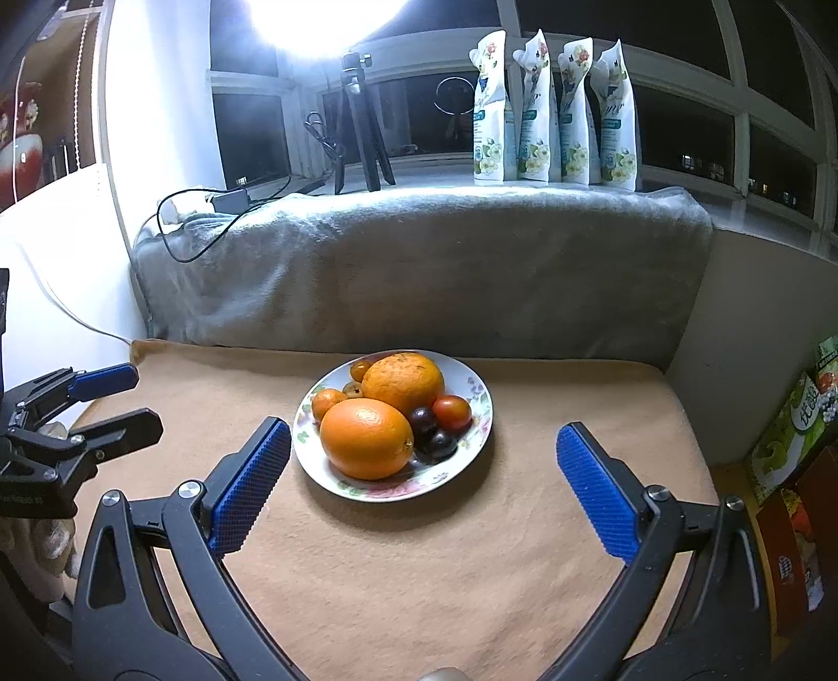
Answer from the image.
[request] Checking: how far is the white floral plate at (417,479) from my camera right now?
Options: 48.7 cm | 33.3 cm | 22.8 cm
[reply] 22.8 cm
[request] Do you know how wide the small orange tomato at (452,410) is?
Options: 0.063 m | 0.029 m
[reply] 0.029 m
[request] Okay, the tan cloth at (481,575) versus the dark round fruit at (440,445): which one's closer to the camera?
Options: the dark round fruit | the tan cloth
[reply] the tan cloth
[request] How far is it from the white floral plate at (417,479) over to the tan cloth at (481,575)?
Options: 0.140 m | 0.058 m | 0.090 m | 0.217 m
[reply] 0.090 m
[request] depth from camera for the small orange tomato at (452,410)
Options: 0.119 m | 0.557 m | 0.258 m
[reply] 0.258 m
